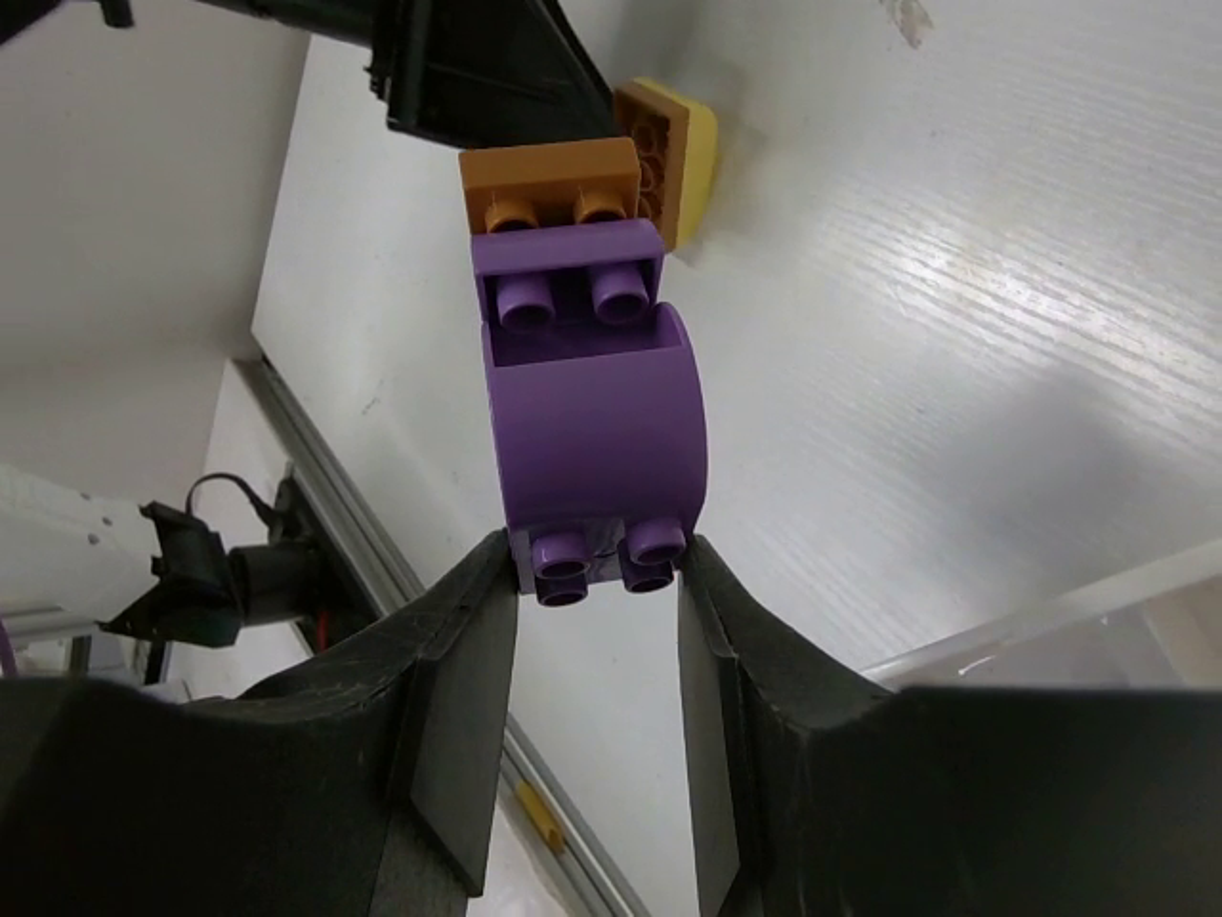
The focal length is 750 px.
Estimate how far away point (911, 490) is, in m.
0.261
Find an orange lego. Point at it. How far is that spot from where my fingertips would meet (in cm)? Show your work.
Where the fingertips would meet: pixel (598, 549), depth ≈ 14.9 cm
Orange lego: pixel (583, 180), depth ≈ 12.9 cm
Ahead = object depth - fingertip depth = 12.9 - 14.9 = -2.0 cm
Right of the fingertips ≈ -0.2 cm
Down from the fingertips ≈ -6.6 cm
Distance = √(ahead² + right² + down²) = √((-2.0)² + (-0.2)² + (-6.6)²) = 6.9 cm
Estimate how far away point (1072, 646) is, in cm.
22.2
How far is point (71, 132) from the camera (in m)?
0.588
